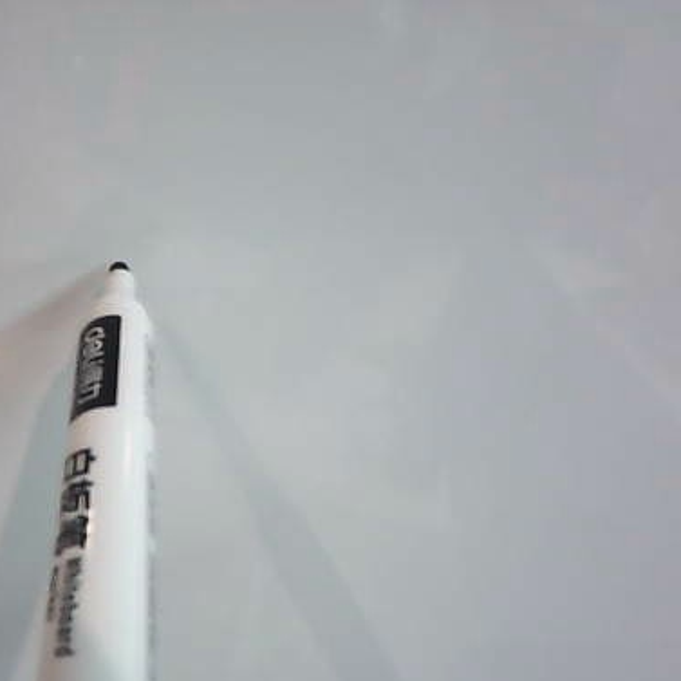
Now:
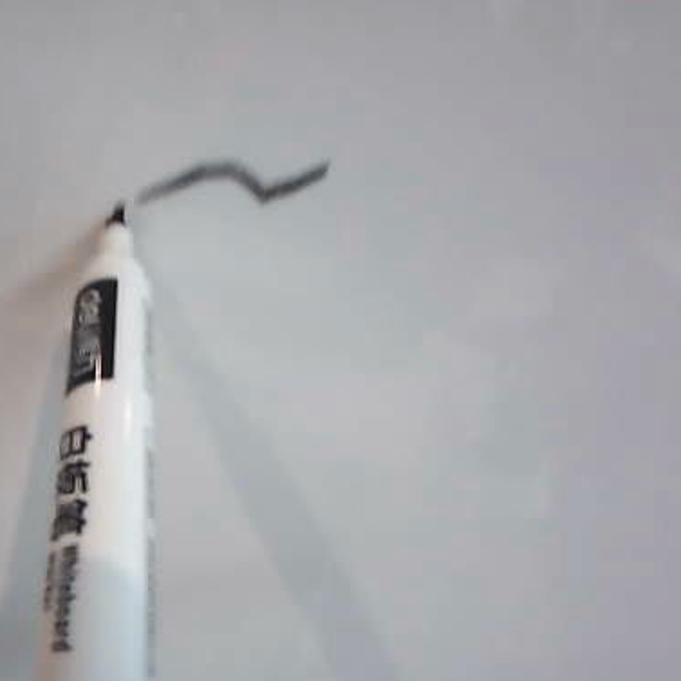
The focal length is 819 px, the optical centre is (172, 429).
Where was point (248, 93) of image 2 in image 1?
[107, 229]
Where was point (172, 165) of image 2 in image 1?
[48, 287]
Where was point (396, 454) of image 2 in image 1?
[257, 518]
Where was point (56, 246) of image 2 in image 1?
out of view
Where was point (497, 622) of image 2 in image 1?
[354, 654]
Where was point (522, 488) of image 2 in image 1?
[361, 541]
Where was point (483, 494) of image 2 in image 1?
[330, 547]
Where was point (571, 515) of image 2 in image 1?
[403, 561]
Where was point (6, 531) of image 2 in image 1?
out of view
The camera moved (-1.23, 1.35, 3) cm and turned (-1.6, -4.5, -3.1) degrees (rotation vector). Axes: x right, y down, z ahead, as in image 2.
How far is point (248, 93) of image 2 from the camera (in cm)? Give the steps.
Match in image 1: (107, 229)
Lens distortion: small
Corrected for the turn = (107, 229) rotated by (1.6, 4.5, 3.1) degrees = (183, 204)
Shift in y = 204 - 93 = 111 px
Pixels from centre = 204 - 429 = -225 px
Depth = (focal length · move down - pixels from centre · move ahead) / shift = (819 · 1.35 - (-225) · 3) / 111 = (1105.65 - (-675)) / 111 = 1780.65 / 111 = 16.0 cm
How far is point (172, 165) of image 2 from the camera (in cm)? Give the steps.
Match in image 1: (48, 287)
Lens distortion: small
Corrected for the turn = (48, 287) rotated by (1.6, 4.5, 3.1) degrees = (121, 260)
Shift in y = 260 - 165 = 95 px
Pixels from centre = 260 - 429 = -169 px
Depth = (focal length · move down - pixels from centre · move ahead) / shift = (819 · 1.35 - (-169) · 3) / 95 = (1105.65 - (-507)) / 95 = 1612.65 / 95 = 17.0 cm
